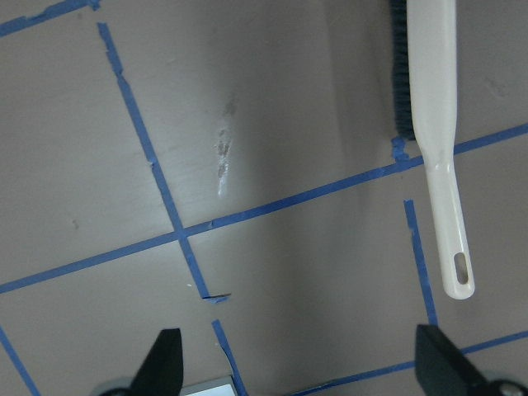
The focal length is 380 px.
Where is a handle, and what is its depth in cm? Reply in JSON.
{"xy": [455, 260], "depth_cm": 33.9}
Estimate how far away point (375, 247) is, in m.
0.42
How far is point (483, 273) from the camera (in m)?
0.43
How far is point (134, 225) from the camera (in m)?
0.41
